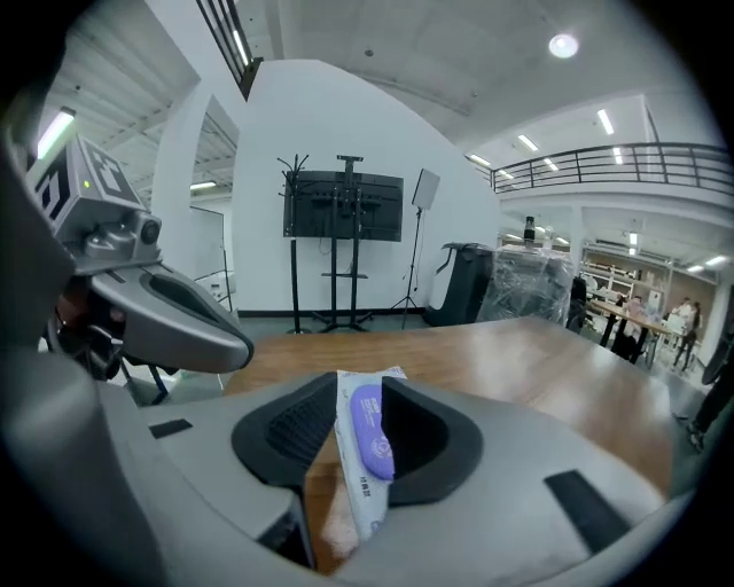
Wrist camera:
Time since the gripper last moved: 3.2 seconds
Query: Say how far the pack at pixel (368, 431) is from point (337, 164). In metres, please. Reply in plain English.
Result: That's roughly 2.20 m.
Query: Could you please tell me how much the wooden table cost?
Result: I'm sorry, but I can't tell the table's price from a photo.
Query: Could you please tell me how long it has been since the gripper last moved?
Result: 3.2 seconds
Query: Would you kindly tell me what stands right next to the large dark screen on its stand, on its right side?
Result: A light panel on a tripod stands just to the right of the screen.
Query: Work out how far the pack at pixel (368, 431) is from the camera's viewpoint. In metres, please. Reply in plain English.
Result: The depth is 0.15 m.
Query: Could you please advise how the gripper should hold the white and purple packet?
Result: Please hold it gently but securely, so that the soft-looking packet isn't crushed or dropped.
